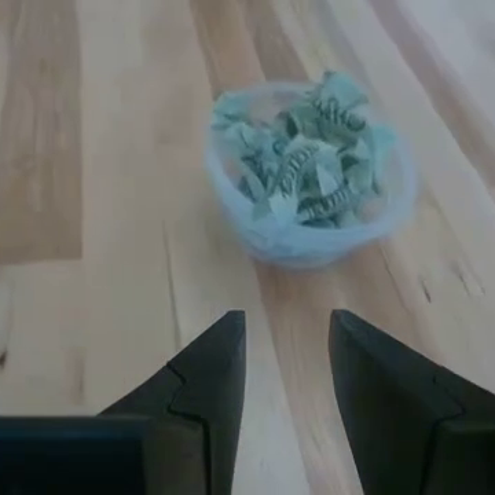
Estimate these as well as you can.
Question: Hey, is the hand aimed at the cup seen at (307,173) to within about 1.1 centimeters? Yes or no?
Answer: No.

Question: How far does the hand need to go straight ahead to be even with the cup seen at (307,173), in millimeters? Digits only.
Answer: 101

